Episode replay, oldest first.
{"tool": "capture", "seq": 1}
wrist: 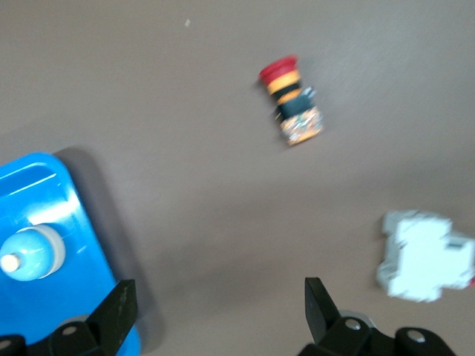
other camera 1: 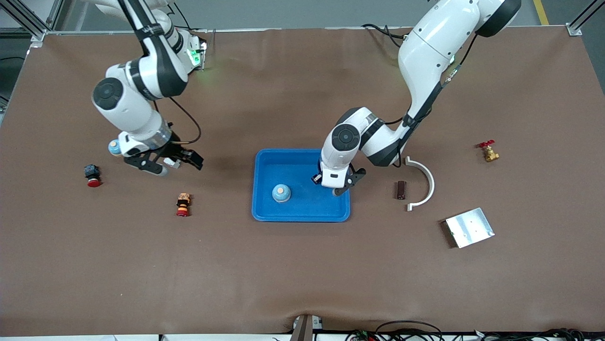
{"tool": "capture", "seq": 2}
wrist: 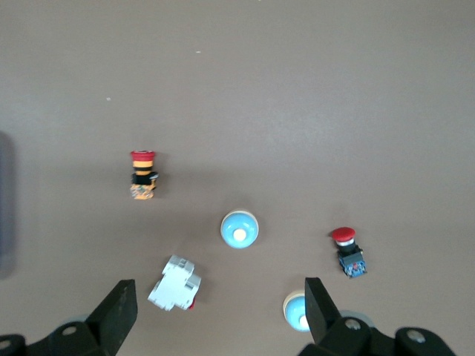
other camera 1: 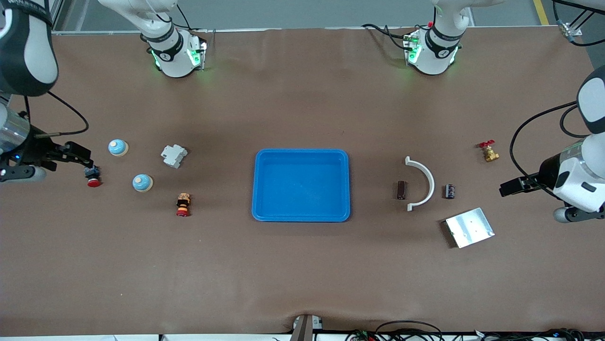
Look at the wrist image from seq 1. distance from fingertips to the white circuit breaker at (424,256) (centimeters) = 20.7
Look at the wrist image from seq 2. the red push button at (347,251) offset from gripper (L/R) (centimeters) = right 19.3
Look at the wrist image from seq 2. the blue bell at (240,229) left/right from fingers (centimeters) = right 1.5
